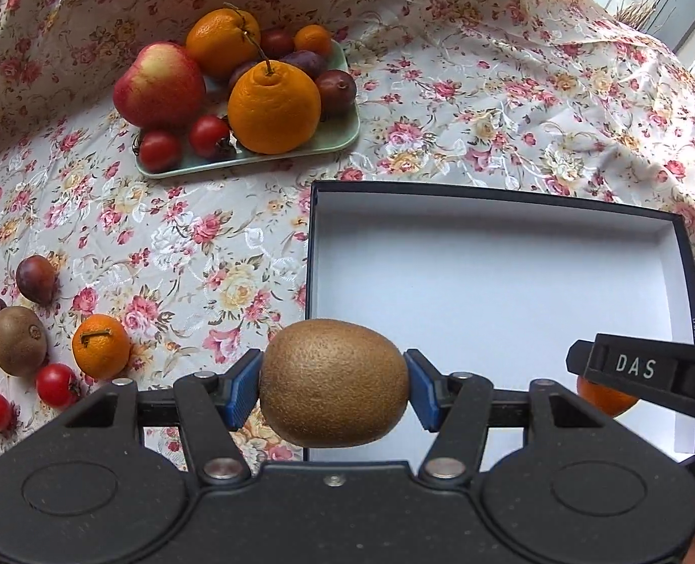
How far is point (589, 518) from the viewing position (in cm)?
4.2

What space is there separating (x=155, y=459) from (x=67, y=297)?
0.833ft

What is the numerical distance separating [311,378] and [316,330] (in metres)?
0.018

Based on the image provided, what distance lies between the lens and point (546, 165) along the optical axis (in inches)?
11.20

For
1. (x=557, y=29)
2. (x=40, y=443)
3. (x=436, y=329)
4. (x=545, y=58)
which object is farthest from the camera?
(x=557, y=29)

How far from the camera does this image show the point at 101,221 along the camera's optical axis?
25.4cm

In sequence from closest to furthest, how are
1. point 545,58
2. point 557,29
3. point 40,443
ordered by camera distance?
point 40,443 → point 545,58 → point 557,29

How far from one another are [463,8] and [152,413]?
17.51 inches

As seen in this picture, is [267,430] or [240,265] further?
[240,265]

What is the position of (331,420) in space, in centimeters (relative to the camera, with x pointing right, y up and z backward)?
(-0.5, -4.4, -11.4)

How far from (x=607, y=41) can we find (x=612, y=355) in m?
0.447

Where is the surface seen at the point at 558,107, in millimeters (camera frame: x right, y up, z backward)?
(205, 166, -294)

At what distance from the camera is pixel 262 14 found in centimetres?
27.9

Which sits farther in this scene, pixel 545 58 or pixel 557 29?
pixel 557 29

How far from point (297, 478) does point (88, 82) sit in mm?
415

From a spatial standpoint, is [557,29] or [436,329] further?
[557,29]

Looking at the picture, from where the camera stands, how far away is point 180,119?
0.252 meters

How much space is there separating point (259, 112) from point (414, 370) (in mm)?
192

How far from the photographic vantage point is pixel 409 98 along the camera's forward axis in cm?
30.2

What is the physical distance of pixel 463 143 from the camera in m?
0.283

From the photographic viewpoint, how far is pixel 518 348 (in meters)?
0.238

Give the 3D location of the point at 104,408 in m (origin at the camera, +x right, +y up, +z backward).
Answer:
(-0.063, -0.033, -0.079)

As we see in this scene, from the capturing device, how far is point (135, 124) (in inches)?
9.52
